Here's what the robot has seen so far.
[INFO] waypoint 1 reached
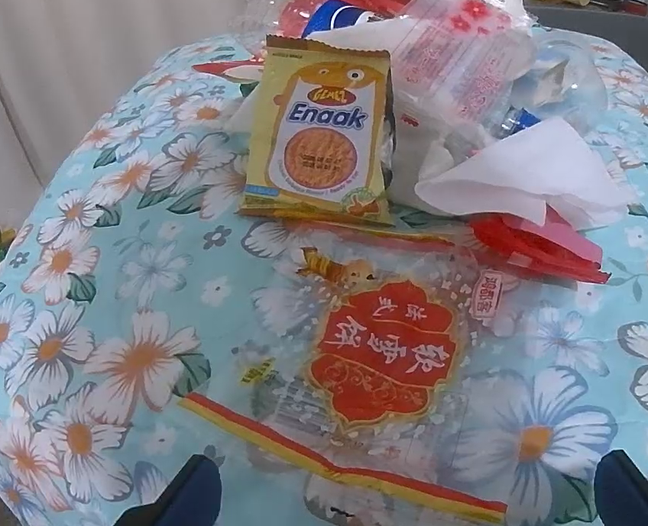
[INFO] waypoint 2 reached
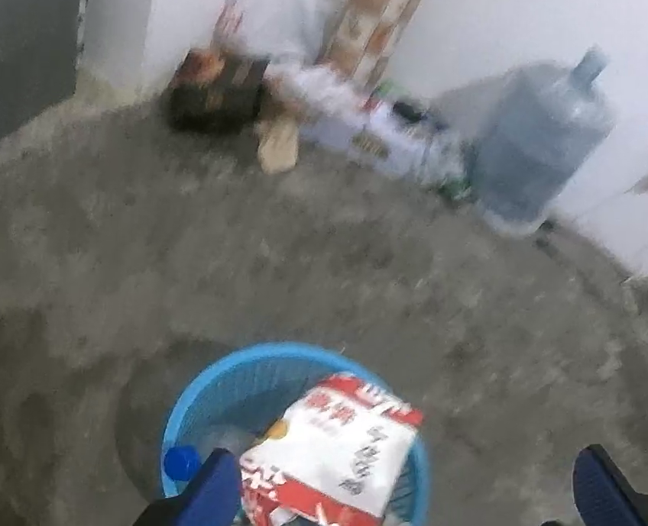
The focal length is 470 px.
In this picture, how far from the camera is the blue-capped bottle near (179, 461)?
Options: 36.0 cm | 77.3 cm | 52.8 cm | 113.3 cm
36.0 cm
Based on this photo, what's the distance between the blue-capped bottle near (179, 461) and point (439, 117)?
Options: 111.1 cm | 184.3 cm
111.1 cm
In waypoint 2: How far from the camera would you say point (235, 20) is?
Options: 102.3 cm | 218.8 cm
102.3 cm
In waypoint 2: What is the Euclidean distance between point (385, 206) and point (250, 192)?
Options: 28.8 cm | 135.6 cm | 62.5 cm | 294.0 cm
28.8 cm
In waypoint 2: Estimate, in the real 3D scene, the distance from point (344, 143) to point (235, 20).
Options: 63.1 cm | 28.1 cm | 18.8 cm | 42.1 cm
42.1 cm
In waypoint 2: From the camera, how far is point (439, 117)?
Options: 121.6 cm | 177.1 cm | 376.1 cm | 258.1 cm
121.6 cm
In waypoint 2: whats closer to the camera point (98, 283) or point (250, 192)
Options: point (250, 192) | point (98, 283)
point (98, 283)
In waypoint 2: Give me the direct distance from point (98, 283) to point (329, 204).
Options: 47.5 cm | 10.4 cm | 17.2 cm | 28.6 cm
47.5 cm
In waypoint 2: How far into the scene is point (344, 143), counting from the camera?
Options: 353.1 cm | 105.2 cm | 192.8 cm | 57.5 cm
105.2 cm
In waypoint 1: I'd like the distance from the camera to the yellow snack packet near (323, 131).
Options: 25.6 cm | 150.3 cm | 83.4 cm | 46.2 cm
25.6 cm
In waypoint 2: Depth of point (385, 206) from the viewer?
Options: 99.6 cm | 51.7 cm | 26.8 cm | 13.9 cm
99.6 cm
